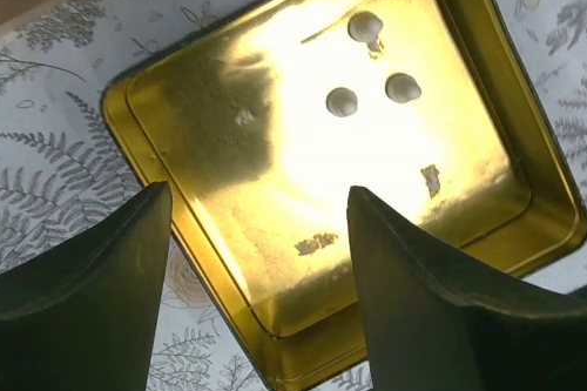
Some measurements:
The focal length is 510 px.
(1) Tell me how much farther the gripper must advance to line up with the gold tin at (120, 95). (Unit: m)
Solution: Roughly 0.078 meters.
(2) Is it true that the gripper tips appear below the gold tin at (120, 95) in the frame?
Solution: Yes.
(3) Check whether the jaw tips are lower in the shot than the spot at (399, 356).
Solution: No.
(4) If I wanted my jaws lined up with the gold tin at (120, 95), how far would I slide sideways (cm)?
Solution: 6.6 centimeters to the left.
